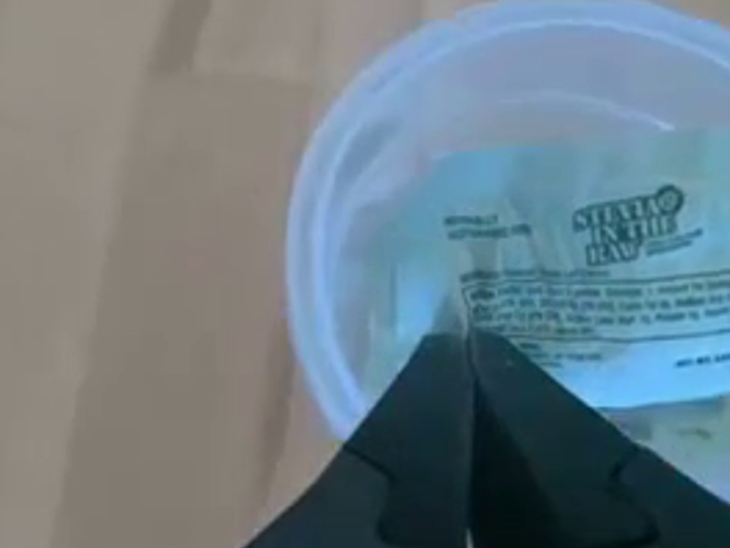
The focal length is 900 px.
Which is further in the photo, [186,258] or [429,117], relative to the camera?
[186,258]

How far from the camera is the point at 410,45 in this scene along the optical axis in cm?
16.3

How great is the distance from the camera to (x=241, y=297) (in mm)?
234

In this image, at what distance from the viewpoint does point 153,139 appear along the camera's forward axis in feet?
0.819

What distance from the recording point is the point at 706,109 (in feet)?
0.579

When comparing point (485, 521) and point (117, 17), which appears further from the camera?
point (117, 17)

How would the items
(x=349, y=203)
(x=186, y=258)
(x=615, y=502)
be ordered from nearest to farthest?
(x=615, y=502) → (x=349, y=203) → (x=186, y=258)

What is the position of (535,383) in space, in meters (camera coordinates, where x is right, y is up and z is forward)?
(0.018, -0.011, 0.093)

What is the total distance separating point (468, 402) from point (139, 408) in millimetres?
151

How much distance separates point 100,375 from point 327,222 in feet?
0.329

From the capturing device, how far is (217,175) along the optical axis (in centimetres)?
24.6

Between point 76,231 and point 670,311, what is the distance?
0.546 ft

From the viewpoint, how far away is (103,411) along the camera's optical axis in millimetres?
222

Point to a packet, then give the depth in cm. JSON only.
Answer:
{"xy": [642, 294], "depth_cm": 12.4}

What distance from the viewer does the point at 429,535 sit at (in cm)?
6.4

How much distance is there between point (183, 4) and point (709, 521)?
23.8 cm

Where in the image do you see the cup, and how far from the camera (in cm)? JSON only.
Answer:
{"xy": [341, 195], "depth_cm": 15.6}

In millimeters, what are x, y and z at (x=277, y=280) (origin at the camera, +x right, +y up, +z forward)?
(-23, -2, 236)

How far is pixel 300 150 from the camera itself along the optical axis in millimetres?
250
